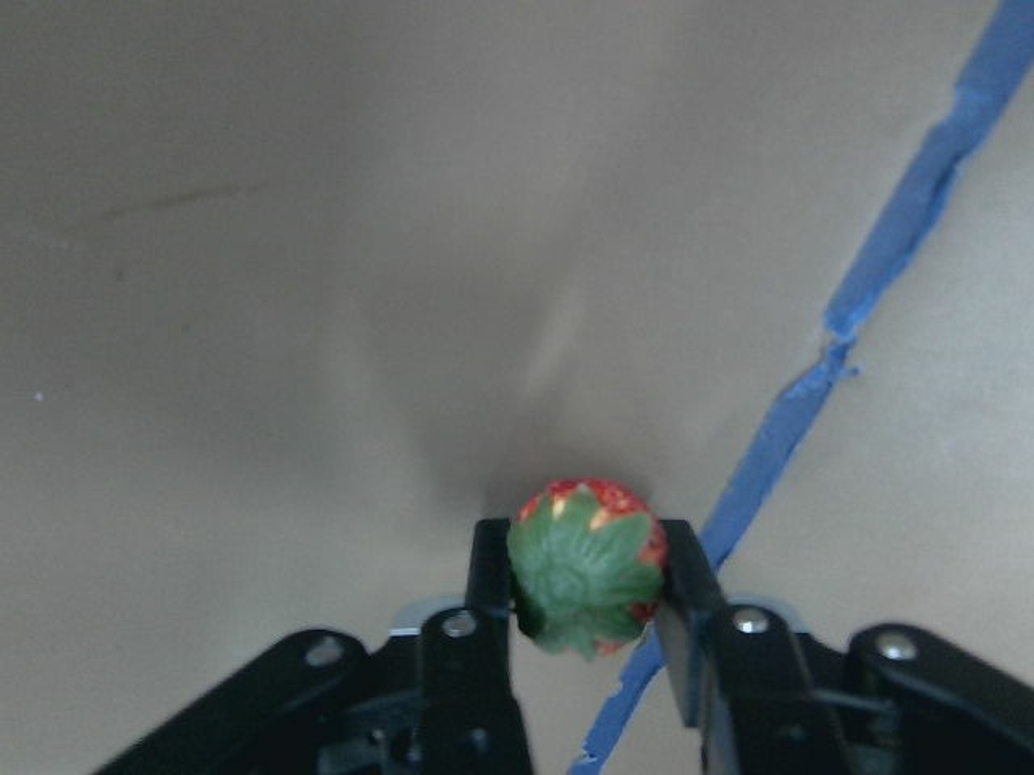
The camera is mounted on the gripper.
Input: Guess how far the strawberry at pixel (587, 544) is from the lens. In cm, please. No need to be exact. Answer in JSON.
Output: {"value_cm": 13}
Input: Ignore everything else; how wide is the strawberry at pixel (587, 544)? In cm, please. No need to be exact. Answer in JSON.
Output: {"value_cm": 3}
